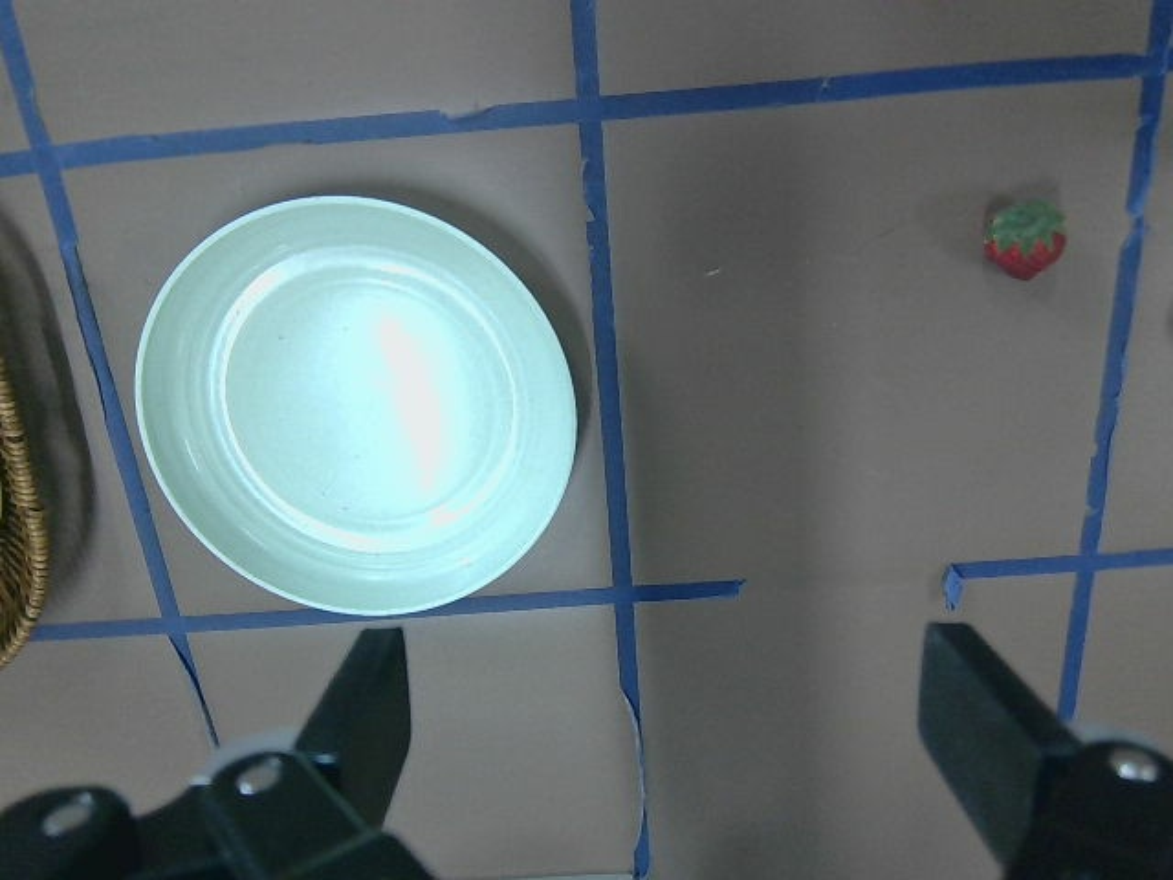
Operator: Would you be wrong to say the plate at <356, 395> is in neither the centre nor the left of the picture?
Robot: yes
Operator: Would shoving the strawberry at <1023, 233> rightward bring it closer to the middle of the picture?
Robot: no
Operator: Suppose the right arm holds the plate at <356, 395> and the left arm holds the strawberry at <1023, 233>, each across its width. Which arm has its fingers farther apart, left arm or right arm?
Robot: right arm
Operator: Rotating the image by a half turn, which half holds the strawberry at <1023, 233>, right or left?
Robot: left
